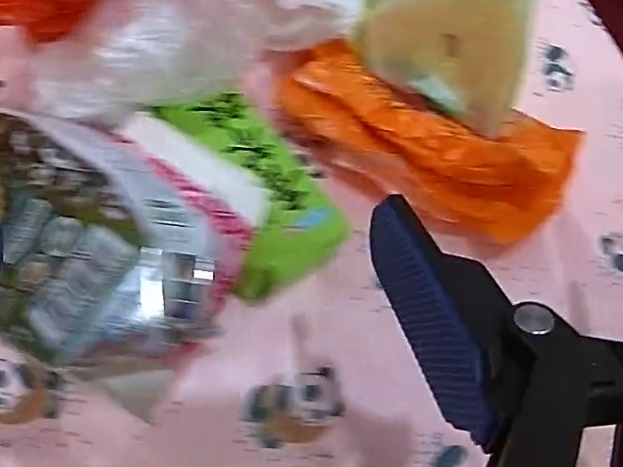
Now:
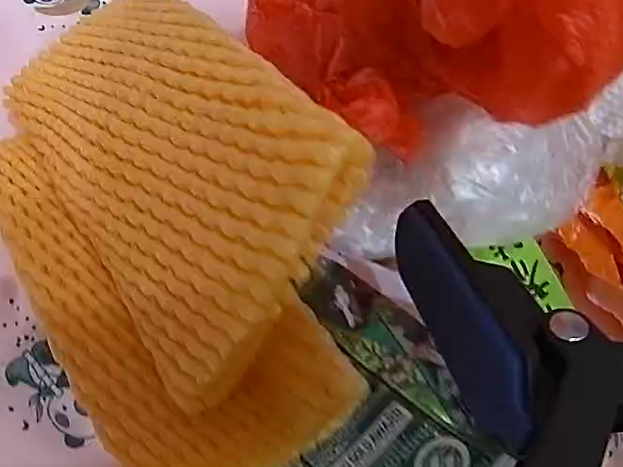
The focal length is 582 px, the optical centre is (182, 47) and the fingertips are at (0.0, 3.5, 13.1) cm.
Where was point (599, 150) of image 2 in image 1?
[277, 19]
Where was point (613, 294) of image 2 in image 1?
[366, 157]
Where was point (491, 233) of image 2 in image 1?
[148, 87]
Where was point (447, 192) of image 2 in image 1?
[94, 57]
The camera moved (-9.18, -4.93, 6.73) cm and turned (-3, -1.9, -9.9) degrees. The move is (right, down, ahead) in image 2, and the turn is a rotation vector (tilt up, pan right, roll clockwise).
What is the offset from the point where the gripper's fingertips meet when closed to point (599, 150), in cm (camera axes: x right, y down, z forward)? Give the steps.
Match in image 1: (277, 19)
Lens distortion: too large to triangulate
Estimated depth ≈ 14.8 cm
Right of the camera ≈ 13.3 cm
Down from the camera ≈ 3.3 cm
Offset = (right, down, depth) - fingertips = (13.3, 3.3, 14.8) - (0.0, 3.5, 13.1) = (13.3, -0.2, 1.7) cm
Between the fingers? no
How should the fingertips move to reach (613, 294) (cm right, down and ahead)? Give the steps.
Match in image 1: (366, 157)
Lens distortion: too large to triangulate
Estimated depth ≈ 16.1 cm
Right of the camera ≈ 16.4 cm
Down from the camera ≈ 9.4 cm
Offset = (right, down, depth) - fingertips = (16.4, 9.4, 16.1) - (0.0, 3.5, 13.1) = (16.4, 5.9, 3.0) cm
Between the fingers? no
